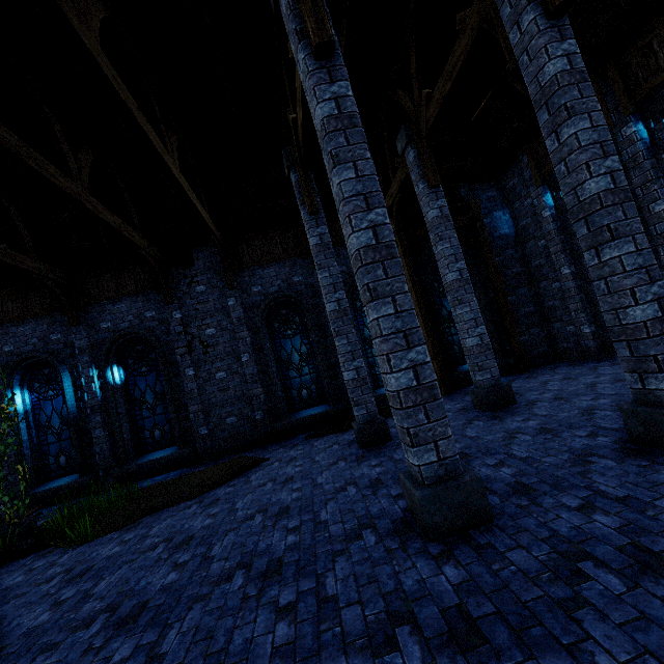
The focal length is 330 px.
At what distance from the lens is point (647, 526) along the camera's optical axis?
279 centimetres

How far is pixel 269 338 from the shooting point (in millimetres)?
11219

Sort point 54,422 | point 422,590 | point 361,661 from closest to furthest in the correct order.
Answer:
point 361,661
point 422,590
point 54,422

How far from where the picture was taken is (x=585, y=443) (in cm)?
468

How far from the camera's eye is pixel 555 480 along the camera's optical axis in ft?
12.8

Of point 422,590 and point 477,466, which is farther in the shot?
point 477,466

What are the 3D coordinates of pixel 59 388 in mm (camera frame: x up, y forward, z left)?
(-1860, 10922, 8959)

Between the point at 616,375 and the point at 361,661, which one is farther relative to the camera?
the point at 616,375

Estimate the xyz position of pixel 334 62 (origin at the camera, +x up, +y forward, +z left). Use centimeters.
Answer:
(321, 396, -3)

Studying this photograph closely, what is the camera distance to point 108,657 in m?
2.96

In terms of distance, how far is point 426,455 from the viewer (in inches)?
138

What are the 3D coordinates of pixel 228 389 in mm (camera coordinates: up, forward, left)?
(-1893, 10914, 3394)

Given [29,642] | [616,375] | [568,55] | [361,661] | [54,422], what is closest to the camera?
[361,661]

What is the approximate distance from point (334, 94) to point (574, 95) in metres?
3.01

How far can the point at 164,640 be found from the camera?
2982mm

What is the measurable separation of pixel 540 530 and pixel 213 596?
131 inches

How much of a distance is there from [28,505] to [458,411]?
1297cm

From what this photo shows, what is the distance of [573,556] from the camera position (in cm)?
269

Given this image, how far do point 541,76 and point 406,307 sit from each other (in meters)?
3.71

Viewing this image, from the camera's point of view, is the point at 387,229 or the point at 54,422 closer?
the point at 387,229

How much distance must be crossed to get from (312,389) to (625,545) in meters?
9.35

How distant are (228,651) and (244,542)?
6.07 ft

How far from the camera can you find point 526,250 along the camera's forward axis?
12.0 m
